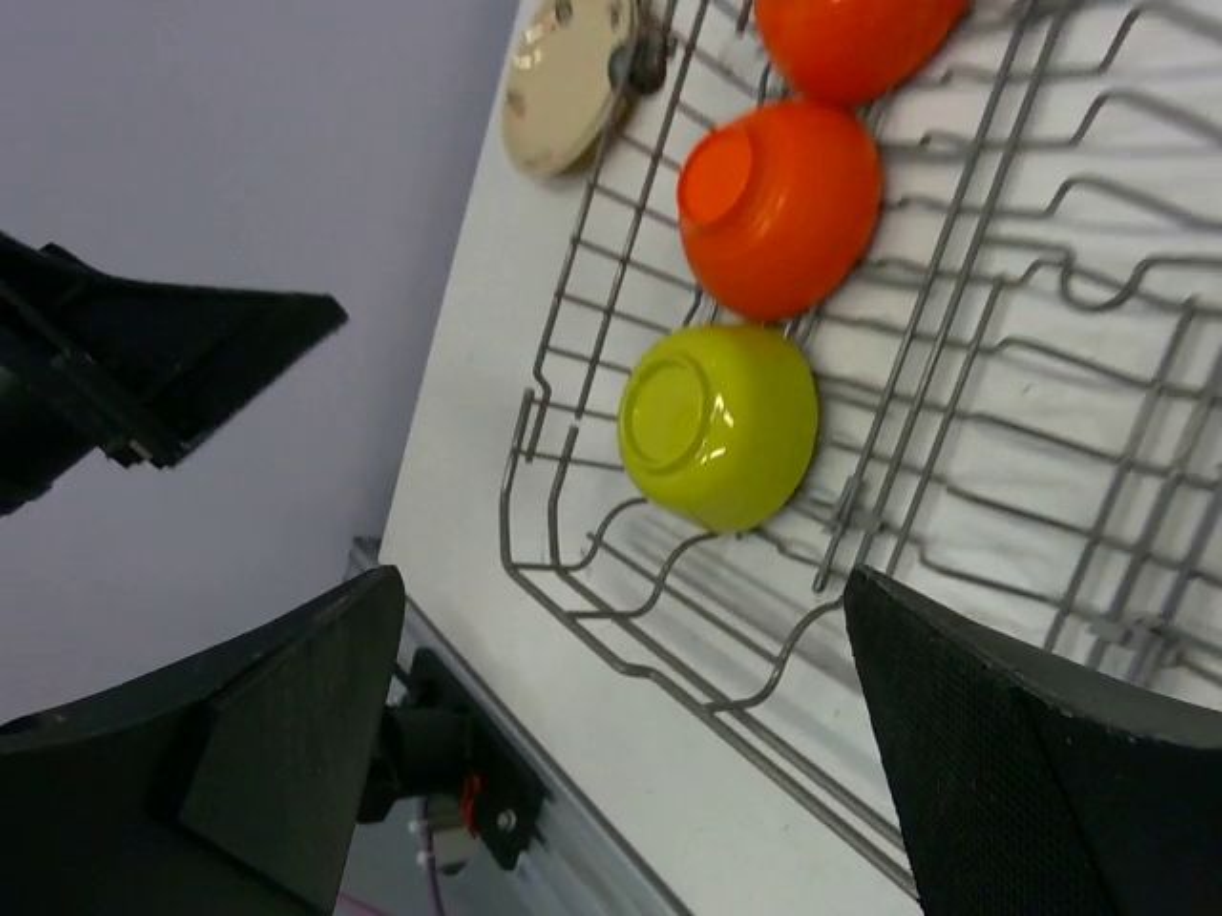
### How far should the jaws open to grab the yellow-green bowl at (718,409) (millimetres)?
That'd be about 100 mm.

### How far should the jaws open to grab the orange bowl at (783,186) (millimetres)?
That'd be about 99 mm.

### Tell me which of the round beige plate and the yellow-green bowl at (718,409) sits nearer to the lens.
The yellow-green bowl is nearer.

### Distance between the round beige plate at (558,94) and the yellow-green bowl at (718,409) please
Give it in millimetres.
They're about 350 mm apart.

